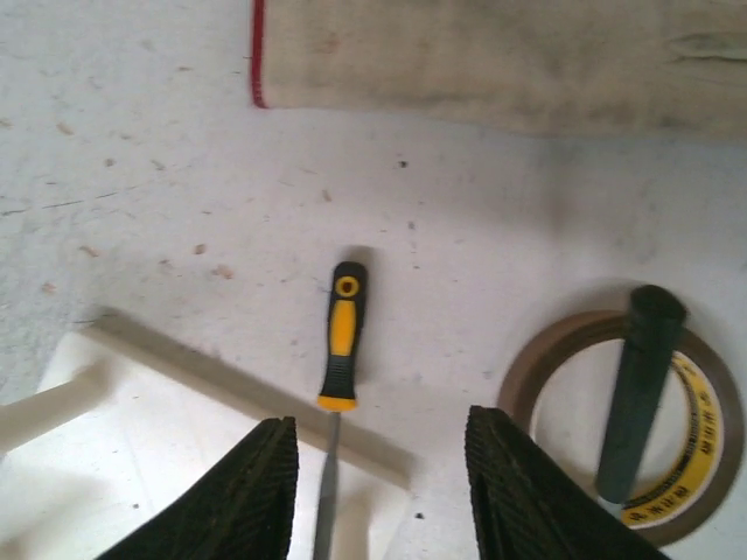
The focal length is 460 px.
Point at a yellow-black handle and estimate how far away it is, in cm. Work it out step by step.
Pixel: (351, 274)
Opposite edges: (336, 411), (350, 261)
Apparent size = sqrt((350 - 336)**2 + (411 - 261)**2) = 151 px
Physical size ~ 6.2 cm
Depth = focal length * physical size / apparent size = 460 * 6.2 / 151 = 18.9 cm
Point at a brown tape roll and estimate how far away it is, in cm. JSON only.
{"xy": [574, 333], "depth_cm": 18.3}
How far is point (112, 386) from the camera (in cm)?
19.0
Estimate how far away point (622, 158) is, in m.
0.200
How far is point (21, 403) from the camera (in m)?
0.146
